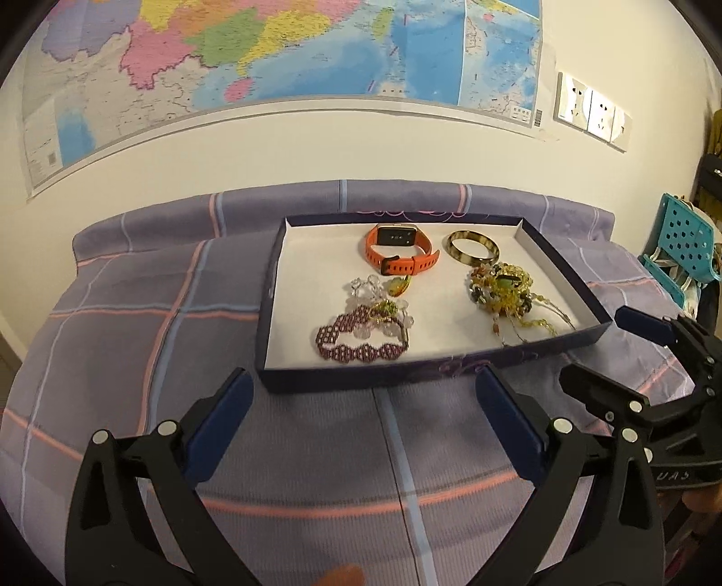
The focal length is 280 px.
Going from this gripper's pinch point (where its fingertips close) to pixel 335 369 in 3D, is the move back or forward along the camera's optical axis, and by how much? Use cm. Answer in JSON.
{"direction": "forward", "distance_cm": 2.1}

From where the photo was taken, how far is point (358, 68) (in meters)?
0.251

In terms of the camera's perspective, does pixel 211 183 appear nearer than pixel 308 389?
No

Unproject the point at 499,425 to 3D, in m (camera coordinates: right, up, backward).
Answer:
(0.049, -0.049, -0.084)

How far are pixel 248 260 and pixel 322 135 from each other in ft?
0.582

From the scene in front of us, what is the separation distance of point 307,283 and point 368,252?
0.065 meters

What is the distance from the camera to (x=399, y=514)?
111mm

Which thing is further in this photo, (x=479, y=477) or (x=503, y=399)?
(x=479, y=477)

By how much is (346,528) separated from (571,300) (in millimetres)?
286

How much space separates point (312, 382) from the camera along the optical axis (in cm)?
15.7

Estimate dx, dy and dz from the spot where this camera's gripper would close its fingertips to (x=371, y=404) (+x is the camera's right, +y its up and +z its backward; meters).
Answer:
(0.005, -0.037, -0.034)

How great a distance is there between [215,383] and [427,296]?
0.599 feet

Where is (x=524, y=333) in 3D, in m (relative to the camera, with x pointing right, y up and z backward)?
(0.138, -0.037, -0.207)

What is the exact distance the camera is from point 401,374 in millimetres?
162

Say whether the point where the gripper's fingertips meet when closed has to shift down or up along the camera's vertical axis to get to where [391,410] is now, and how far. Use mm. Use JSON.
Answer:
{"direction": "down", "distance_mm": 40}

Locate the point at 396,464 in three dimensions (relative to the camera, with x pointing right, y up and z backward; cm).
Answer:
(1.9, -9.9, -13.4)

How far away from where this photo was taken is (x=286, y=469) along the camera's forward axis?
0.128 m

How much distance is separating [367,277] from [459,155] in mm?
235

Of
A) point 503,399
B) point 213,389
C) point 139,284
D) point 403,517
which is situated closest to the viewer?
point 503,399

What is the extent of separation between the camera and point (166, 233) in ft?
1.018

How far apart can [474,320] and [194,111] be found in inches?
15.50

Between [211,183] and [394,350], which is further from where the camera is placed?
[211,183]

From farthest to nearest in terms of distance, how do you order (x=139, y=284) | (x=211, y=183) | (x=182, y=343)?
(x=211, y=183) → (x=139, y=284) → (x=182, y=343)

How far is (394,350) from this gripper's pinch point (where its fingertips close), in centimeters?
6.7

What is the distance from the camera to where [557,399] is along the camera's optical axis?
0.160 m

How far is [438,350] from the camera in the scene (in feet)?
0.643

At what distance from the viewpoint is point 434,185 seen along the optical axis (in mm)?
351
